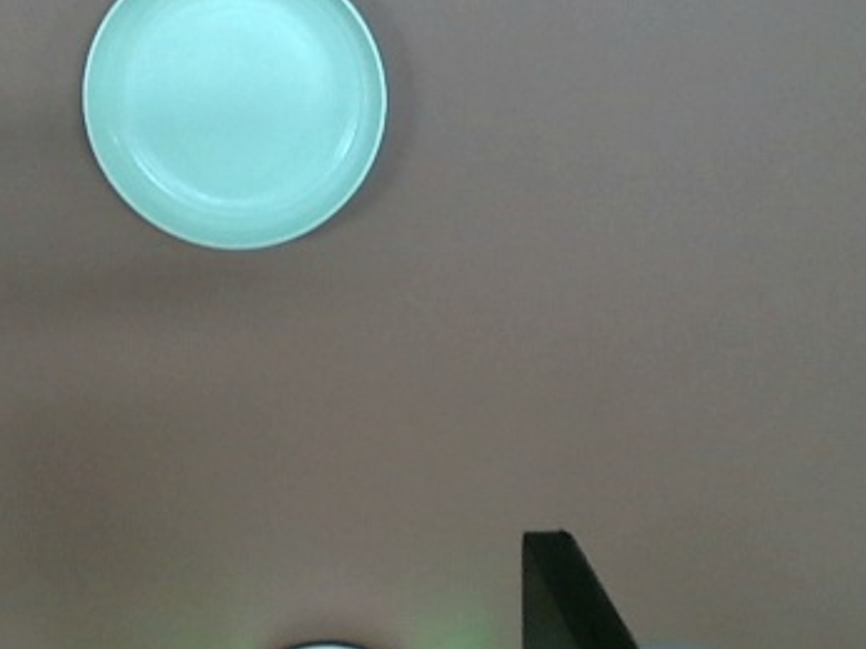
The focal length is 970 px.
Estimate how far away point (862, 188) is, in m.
0.655
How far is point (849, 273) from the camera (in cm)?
67.0
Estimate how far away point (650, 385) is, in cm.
69.4
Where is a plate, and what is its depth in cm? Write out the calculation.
Location: (233, 91)
Endpoints: (83, 98), (385, 98)
Span in the image = 385 - 83 = 302 px
True span ≈ 19.7 cm
Distance = focal length · true span / span in the image = 970 · 19.7 / 302 = 63.3 cm
